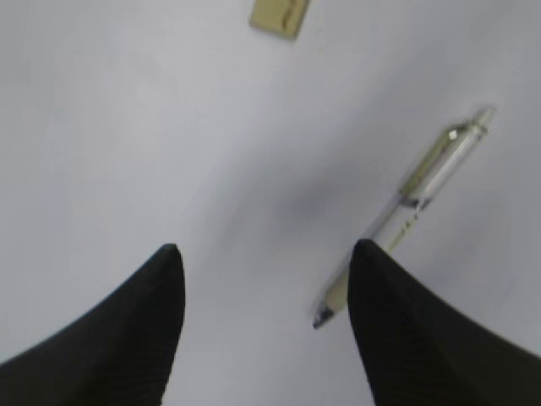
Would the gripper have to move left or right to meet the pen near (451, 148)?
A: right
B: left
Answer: A
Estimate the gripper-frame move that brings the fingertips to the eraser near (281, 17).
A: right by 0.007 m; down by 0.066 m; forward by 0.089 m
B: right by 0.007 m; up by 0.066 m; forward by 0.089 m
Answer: B
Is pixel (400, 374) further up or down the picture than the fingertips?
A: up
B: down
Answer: B
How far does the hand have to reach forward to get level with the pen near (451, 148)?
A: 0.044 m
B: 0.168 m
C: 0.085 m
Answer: C
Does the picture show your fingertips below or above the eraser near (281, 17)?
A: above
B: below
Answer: B
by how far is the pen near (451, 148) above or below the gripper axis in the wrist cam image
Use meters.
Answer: up by 0.008 m
